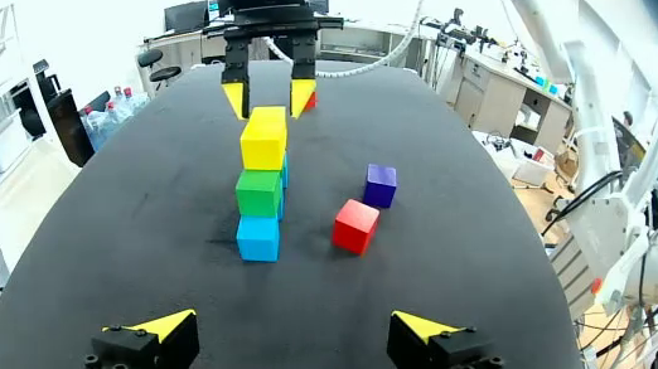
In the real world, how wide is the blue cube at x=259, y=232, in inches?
1.3 inches
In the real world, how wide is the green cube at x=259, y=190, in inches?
1.3 inches
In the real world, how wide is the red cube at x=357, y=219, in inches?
1.3 inches
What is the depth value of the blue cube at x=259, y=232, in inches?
8.1 inches
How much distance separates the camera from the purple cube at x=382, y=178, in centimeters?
25.0 centimeters
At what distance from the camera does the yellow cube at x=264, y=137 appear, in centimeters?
19.1 centimeters
